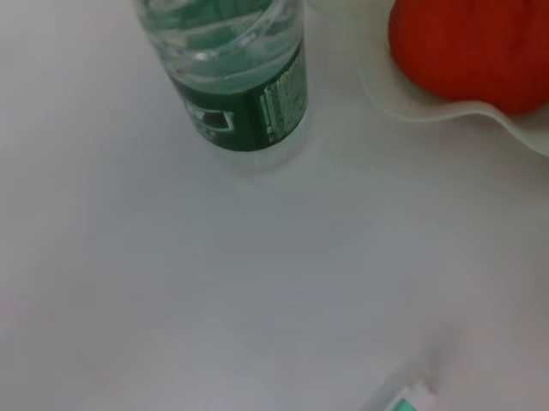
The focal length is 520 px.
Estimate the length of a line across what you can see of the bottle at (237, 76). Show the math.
Actual span ≈ 5.9 cm
Edges: (167, 76), (306, 76)
Span in the image = 306 − 167 = 139 px
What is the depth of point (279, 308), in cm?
24.6
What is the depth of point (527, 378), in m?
0.227
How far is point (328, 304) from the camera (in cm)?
24.5
